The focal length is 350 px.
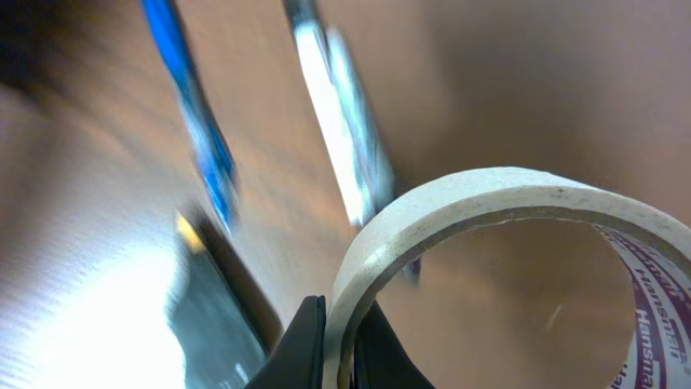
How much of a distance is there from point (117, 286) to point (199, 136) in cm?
8.9

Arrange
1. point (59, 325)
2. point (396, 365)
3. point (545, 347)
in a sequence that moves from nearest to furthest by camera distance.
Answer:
point (396, 365) → point (59, 325) → point (545, 347)

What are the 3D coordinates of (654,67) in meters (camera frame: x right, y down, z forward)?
(0.200, -0.080, 0.222)

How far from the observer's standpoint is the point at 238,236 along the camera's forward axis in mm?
188

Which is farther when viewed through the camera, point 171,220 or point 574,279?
point 574,279

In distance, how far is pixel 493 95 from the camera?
8.19 inches

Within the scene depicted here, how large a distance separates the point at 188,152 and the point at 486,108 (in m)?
0.171

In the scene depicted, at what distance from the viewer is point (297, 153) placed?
193 mm

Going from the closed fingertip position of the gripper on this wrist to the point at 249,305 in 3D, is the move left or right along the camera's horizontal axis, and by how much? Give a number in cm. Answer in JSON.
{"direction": "left", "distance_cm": 4.9}

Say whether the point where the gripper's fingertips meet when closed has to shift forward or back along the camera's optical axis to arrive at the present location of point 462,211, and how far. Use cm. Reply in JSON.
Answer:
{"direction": "back", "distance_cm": 2.9}

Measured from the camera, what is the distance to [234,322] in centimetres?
17.1

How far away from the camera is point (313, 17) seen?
7.64 inches

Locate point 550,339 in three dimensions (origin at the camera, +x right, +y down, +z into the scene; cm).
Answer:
(12.5, 8.9, 21.0)

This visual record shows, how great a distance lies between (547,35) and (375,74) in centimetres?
11.2

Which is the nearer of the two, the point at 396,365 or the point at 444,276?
the point at 396,365

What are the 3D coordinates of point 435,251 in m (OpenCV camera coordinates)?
(0.054, 0.033, 0.202)

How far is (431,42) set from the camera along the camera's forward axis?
0.668 feet

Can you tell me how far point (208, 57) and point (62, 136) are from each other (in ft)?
0.278

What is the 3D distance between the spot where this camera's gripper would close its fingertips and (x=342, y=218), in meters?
0.103

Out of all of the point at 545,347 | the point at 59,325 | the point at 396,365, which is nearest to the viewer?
the point at 396,365

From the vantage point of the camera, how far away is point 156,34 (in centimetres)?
18.4

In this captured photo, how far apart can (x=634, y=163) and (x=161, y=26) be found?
11.46 inches

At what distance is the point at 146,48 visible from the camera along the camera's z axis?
0.603 feet

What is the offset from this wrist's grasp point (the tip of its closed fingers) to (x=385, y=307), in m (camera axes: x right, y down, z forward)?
(0.025, 0.030, 0.103)

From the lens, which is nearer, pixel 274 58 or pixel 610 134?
pixel 274 58

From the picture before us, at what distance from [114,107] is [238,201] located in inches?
3.15

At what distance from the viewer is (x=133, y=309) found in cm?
18.1
